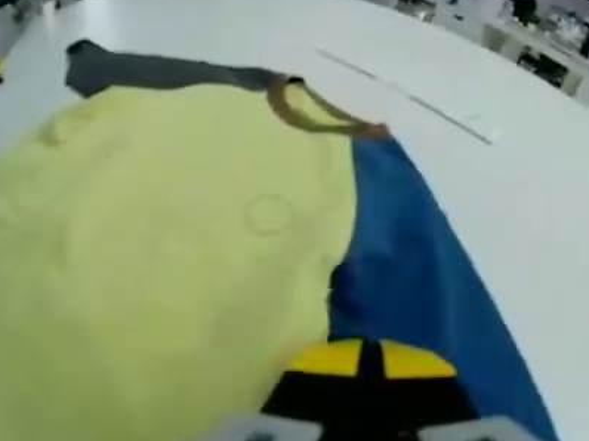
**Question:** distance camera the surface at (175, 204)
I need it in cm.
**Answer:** 19.4 centimetres.

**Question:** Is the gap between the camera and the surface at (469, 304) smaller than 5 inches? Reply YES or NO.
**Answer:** NO.

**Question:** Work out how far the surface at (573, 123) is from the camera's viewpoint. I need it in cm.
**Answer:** 40.5 centimetres.

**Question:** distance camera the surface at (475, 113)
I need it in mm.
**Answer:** 341 millimetres.

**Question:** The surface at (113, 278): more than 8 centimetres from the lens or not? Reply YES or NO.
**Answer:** YES.

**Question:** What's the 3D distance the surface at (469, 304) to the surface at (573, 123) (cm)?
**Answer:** 56.1 centimetres.

